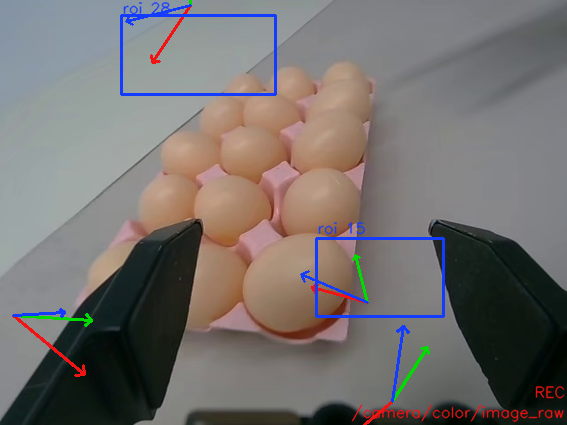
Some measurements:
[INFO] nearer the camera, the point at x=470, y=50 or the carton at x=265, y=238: The carton at x=265, y=238
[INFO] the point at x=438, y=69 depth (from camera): 31.9 centimeters
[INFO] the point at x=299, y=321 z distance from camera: 14.0 centimeters
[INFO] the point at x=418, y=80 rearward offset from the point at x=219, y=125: 5.6 centimeters
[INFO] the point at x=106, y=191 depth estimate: 29.1 centimeters
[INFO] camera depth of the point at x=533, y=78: 27.7 centimeters
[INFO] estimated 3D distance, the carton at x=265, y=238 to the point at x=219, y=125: 12.4 centimeters
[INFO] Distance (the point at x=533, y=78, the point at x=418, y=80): 8.8 centimeters
